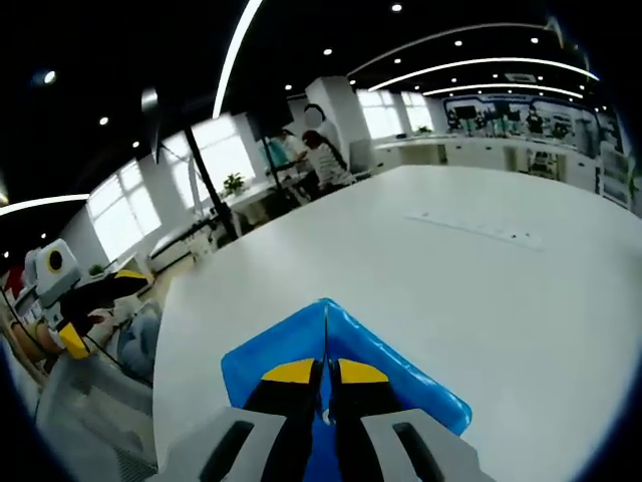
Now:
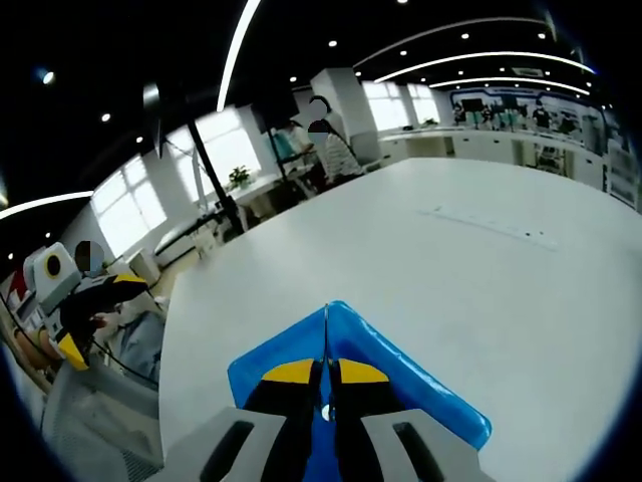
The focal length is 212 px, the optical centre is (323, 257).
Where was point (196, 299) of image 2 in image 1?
[191, 302]
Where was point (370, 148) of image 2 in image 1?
[364, 156]
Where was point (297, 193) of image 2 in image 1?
[291, 200]
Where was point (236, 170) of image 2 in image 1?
[230, 177]
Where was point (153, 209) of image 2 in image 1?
[148, 214]
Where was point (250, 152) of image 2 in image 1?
[244, 159]
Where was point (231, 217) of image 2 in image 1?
[225, 223]
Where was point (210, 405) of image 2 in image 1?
[203, 400]
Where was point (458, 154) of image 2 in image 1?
[451, 161]
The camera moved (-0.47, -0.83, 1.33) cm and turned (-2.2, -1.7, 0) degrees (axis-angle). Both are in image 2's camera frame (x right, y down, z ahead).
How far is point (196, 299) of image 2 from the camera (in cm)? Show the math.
Same point in image 1: (191, 302)
Lens distortion: too large to triangulate
Depth: about 39.1 cm
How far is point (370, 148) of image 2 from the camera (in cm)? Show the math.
Same point in image 1: (364, 156)
Lens distortion: too large to triangulate
Depth: about 215.5 cm
